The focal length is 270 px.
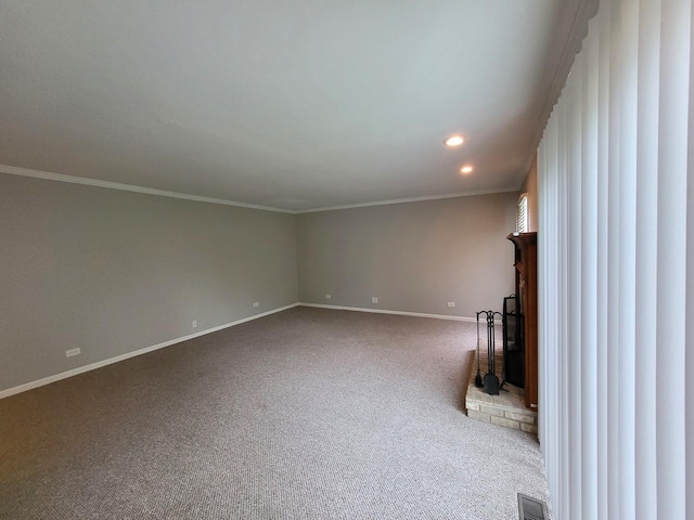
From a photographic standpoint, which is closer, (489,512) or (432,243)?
(489,512)

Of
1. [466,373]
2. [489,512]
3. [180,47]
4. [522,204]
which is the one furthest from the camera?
[522,204]

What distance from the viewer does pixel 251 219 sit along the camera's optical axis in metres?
5.92

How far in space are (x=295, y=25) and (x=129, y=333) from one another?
4.55m

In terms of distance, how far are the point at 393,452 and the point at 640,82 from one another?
2.33m

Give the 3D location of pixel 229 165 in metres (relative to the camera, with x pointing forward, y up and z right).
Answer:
(3.09, 1.07, -1.33)

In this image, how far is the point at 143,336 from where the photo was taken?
163 inches

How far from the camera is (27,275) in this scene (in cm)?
311

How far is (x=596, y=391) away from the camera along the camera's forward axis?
0.93 metres

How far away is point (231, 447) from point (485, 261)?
4.84 metres

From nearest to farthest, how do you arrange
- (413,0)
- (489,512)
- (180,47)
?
(413,0)
(180,47)
(489,512)

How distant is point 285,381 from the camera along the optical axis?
10.3 feet

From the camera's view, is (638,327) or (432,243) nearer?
(638,327)

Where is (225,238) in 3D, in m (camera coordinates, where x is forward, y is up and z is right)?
(5.38, 0.42, -2.39)

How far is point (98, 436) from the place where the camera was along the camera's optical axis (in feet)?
7.48

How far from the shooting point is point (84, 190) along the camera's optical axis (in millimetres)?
3521

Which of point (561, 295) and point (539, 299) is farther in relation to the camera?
point (539, 299)

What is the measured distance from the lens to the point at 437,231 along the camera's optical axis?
5531 millimetres

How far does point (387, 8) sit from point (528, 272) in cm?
202

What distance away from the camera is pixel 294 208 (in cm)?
653

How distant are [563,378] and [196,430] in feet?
8.75

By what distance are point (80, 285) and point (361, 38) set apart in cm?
435

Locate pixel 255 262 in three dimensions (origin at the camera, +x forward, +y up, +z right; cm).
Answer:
(602, -6, -201)
